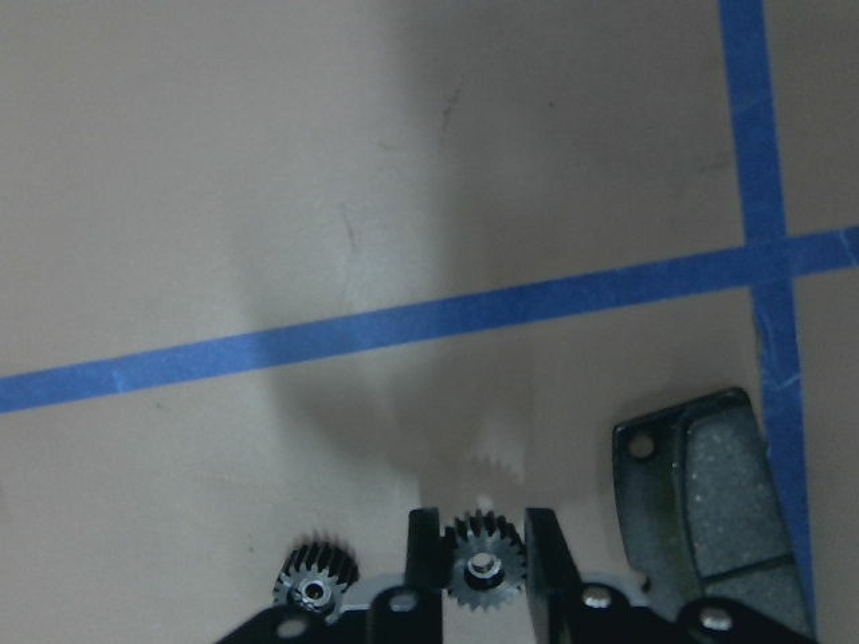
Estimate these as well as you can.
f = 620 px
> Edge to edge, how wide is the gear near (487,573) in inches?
0.6 inches
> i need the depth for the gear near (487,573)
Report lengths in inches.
5.3 inches
